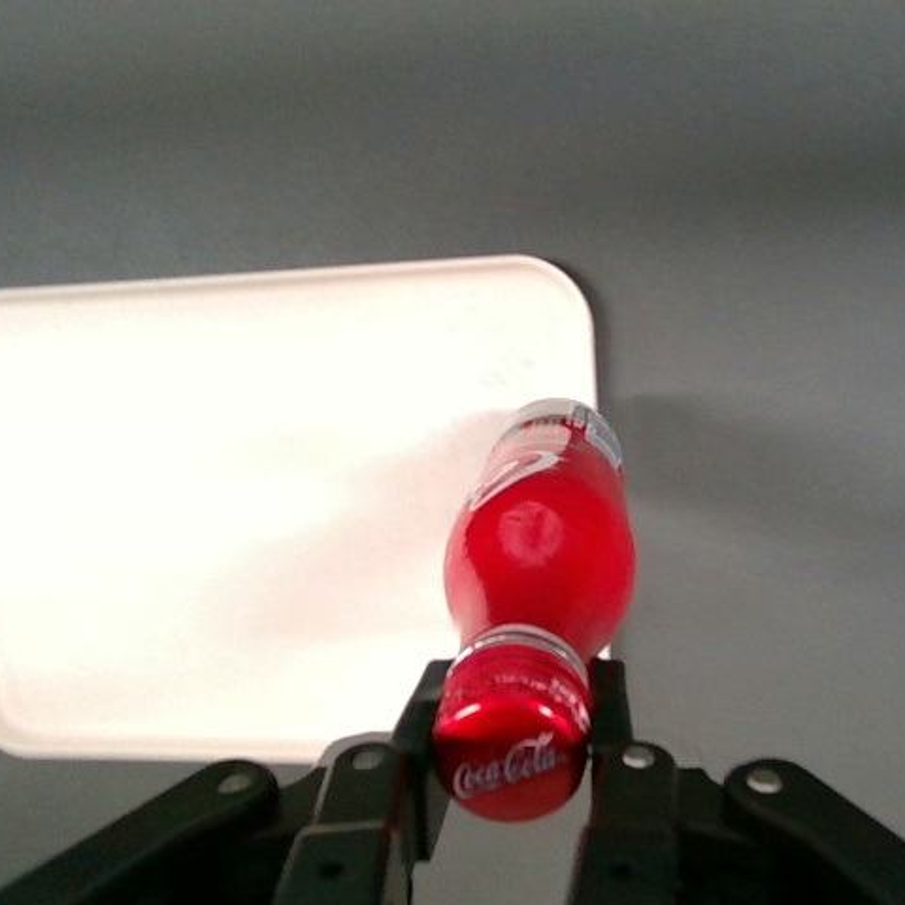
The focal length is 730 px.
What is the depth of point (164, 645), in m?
0.41
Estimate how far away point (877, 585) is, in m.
0.36
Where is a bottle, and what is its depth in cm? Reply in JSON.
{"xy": [540, 551], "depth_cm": 16.3}
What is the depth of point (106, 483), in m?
0.39
